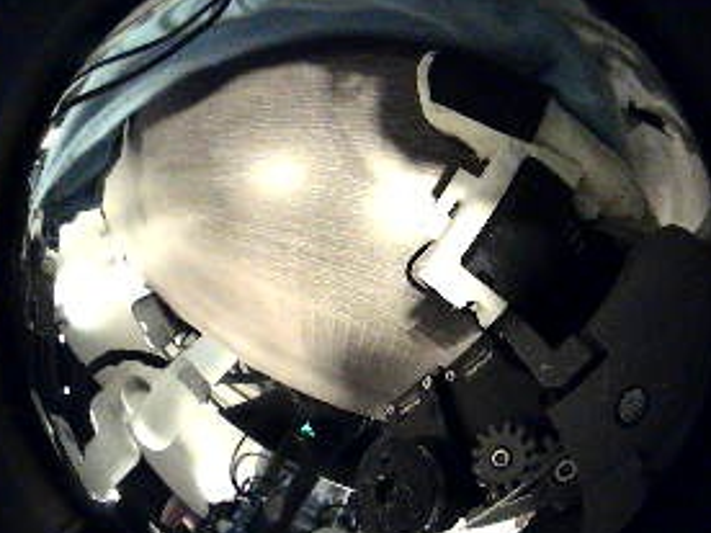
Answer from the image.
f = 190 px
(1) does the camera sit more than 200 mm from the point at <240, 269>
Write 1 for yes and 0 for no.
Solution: 0
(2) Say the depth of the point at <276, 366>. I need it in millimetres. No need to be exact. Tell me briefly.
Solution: The distance between the lens and the point at <276, 366> is 190 mm.
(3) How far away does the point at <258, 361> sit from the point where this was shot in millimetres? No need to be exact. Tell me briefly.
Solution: The z-distance from the camera to the point at <258, 361> is 203 mm.
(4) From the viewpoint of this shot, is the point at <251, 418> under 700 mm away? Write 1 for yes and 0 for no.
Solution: 1
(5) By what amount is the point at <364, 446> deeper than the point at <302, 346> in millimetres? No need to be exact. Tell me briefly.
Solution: The point at <364, 446> is farther from the camera than the point at <302, 346> by 166 mm.
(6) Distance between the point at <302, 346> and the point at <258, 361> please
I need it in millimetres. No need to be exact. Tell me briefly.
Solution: The straight-line distance between the point at <302, 346> and the point at <258, 361> is 103 mm.
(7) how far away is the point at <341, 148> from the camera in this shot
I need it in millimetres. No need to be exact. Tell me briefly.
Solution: The camera is separated from the point at <341, 148> by 74 mm.
